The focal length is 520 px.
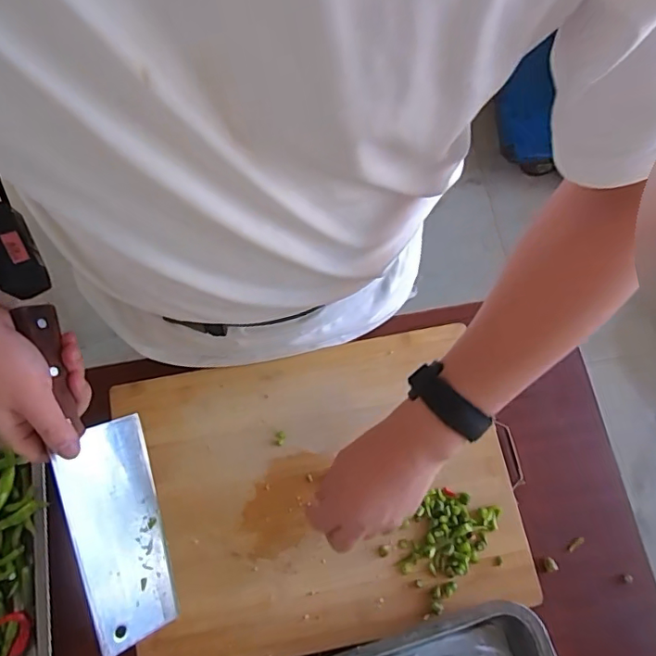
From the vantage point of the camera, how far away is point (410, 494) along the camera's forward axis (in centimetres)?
40.6

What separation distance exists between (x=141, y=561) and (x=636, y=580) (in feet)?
1.626

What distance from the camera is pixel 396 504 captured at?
0.407 m

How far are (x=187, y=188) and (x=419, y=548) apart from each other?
0.411 metres

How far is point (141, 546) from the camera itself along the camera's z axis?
437mm

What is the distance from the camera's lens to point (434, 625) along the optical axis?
0.465 m

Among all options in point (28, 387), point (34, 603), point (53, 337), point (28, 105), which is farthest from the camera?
point (34, 603)

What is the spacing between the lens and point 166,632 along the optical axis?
462mm

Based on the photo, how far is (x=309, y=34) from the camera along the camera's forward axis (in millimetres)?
194

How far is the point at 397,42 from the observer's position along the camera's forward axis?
7.93 inches

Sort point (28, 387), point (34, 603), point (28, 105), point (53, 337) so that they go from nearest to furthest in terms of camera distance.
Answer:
point (28, 105), point (28, 387), point (53, 337), point (34, 603)

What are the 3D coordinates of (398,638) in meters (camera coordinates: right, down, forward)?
(0.065, 0.286, 0.457)

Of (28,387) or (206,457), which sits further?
(206,457)

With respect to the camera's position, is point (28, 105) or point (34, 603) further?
point (34, 603)

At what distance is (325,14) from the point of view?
0.187 m

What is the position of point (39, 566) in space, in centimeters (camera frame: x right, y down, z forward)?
(-28.9, 23.9, 48.2)

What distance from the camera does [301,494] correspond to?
52.0 centimetres

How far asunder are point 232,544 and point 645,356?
1560mm

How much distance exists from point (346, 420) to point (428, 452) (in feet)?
0.516

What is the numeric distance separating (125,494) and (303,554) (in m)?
0.186

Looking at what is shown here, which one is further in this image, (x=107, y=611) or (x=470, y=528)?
(x=470, y=528)

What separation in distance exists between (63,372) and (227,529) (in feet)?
0.743

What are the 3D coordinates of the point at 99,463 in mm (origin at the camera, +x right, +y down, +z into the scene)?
(-196, 117, 423)
